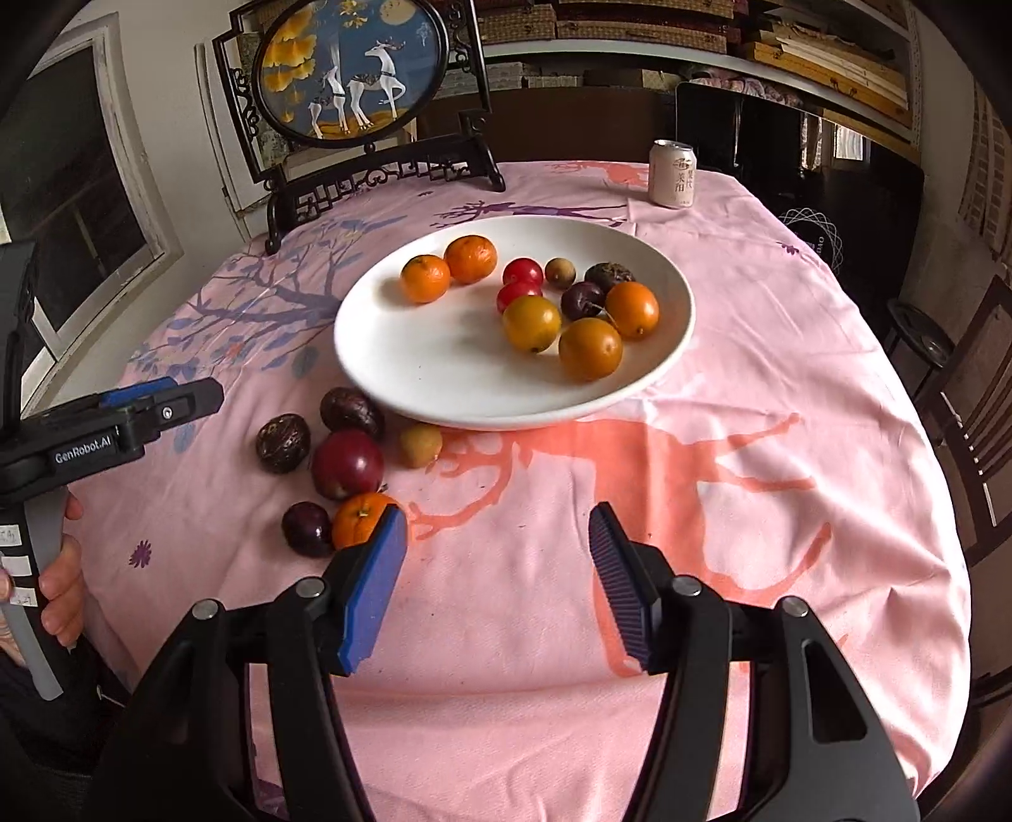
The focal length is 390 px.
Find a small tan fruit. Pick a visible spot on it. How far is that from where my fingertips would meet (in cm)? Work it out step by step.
Where the fingertips would meet: at (504, 520), depth: about 12.9 cm
Small tan fruit: at (419, 444), depth: about 19.6 cm
Ahead = object depth - fingertip depth = 19.6 - 12.9 = 6.7 cm
Right of the fingertips: about -4.3 cm
Down from the fingertips: about -2.0 cm
Straight-line distance = sqrt(ahead^2 + right^2 + down^2) = sqrt(6.7^2 + (-4.3)^2 + (-2.0)^2) = 8.2 cm
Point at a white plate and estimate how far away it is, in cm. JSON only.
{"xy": [405, 361], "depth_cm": 25.9}
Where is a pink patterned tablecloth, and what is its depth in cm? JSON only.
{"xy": [728, 506], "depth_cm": 16.7}
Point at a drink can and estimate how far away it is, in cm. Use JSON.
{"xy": [672, 174], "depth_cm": 39.5}
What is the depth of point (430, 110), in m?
1.010
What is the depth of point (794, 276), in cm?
29.1
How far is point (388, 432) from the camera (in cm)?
22.6
